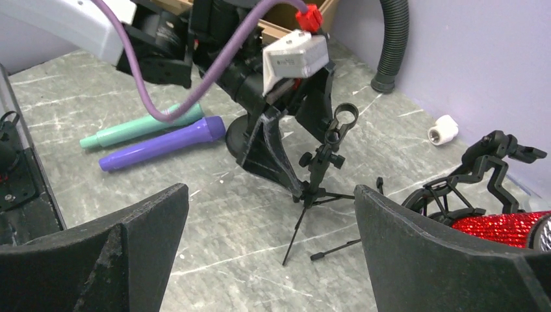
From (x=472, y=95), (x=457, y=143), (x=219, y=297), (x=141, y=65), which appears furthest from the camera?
(x=457, y=143)

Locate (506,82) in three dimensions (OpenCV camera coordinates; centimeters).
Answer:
(38.7, -12.3, 47.7)

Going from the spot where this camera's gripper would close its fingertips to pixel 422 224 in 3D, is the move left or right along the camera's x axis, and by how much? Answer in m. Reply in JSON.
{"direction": "right", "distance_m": 0.050}

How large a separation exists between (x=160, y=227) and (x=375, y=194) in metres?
0.091

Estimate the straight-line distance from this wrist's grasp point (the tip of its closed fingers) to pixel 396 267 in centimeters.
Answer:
7.4

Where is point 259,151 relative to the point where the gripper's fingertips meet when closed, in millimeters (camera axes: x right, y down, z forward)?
(-18, -23, 170)

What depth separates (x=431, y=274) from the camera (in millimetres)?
72

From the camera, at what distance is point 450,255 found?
64mm

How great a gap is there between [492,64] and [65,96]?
0.849 m

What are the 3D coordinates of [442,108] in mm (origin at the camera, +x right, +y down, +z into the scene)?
(345, -98, 598)

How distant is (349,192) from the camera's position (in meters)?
0.520

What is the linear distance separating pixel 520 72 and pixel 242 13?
463 millimetres

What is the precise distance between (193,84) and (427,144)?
20.61 inches

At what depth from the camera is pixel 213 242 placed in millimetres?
467

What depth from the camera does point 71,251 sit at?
0.223 feet

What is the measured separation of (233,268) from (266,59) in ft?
1.096

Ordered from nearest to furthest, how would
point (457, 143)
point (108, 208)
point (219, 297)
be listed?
point (219, 297) → point (108, 208) → point (457, 143)

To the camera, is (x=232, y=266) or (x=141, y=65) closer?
(x=141, y=65)

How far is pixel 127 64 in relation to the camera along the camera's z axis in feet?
0.991

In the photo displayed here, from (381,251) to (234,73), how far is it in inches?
10.52

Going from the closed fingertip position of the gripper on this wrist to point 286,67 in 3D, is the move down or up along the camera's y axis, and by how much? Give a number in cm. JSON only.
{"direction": "up", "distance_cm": 9.7}

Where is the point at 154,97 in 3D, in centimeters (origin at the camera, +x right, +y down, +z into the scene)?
(-27.9, -12.7, 61.9)

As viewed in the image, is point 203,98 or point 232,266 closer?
point 232,266

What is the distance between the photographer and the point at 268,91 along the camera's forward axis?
28.6 cm

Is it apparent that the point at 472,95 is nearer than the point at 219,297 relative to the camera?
No

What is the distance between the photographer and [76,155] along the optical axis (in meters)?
0.541

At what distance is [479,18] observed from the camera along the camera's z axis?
46.0 centimetres
